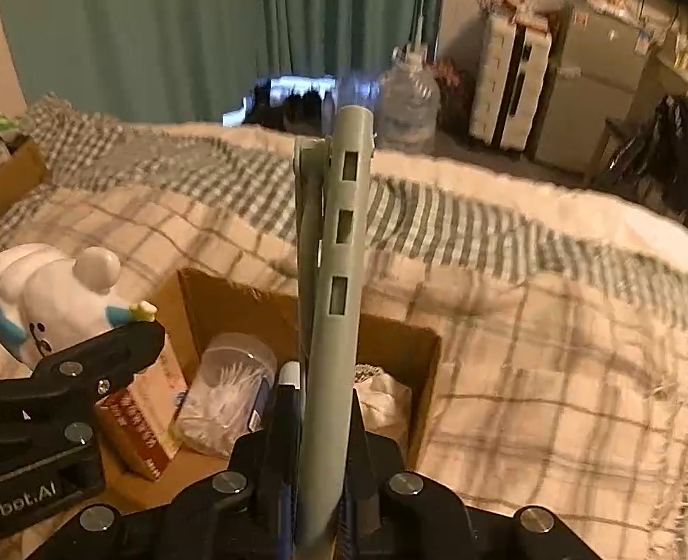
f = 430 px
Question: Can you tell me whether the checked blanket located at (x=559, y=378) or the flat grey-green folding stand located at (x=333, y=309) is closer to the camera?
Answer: Should be the flat grey-green folding stand.

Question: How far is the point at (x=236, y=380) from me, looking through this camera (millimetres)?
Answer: It's roughly 318 mm from the lens.

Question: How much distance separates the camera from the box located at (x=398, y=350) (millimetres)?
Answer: Its depth is about 310 mm.

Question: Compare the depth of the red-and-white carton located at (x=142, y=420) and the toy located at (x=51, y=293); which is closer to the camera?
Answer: the toy

